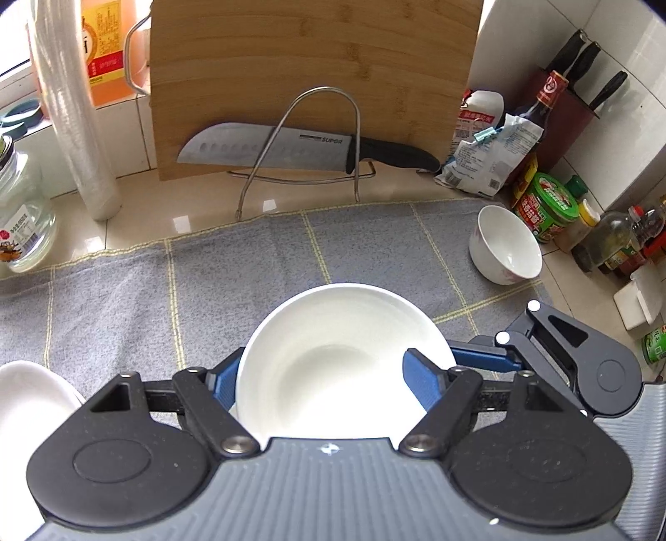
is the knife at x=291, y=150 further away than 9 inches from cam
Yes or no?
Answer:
yes
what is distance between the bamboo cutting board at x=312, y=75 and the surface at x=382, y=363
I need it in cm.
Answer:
approx 25.9 centimeters
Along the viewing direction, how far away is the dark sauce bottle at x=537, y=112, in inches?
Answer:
The depth is 13.5 inches.
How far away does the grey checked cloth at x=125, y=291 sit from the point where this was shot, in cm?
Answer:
I'd estimate 25.1 centimeters.
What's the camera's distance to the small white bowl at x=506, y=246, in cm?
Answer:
38.5 centimeters or so.
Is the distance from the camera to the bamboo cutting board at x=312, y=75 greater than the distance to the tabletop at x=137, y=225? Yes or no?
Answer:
no
